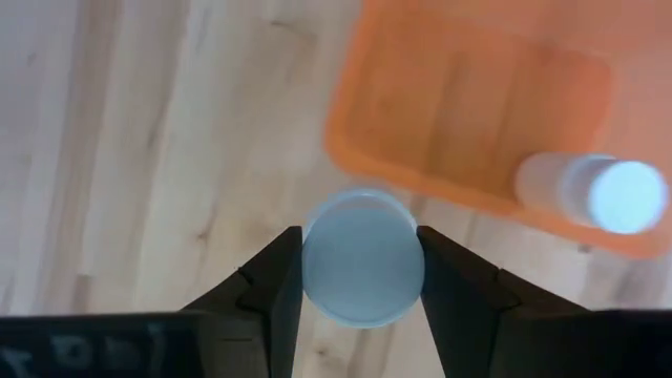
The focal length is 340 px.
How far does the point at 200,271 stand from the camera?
246mm

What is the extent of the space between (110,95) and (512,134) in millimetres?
276

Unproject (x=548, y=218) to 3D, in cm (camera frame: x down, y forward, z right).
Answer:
(2.1, 23.9, 15.1)

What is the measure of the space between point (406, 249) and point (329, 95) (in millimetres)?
155

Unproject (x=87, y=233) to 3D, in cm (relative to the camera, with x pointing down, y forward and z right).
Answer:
(3.2, 24.4, -17.8)

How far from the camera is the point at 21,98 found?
233 millimetres

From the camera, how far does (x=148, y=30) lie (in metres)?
0.227

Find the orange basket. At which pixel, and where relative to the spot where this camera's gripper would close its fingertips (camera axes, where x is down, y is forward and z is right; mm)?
(421, 105), offset (-75, 121, 48)

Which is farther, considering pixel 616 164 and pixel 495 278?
pixel 616 164

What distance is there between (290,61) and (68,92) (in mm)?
154

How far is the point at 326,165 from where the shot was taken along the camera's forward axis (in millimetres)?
236

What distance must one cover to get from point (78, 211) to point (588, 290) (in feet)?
1.219

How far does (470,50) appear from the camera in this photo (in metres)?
0.225

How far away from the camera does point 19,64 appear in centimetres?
23.1

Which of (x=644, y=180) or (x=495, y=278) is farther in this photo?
(x=644, y=180)

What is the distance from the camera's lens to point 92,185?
240 millimetres

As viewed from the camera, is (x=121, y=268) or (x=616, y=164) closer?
(x=616, y=164)

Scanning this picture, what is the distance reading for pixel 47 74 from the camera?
0.231 m
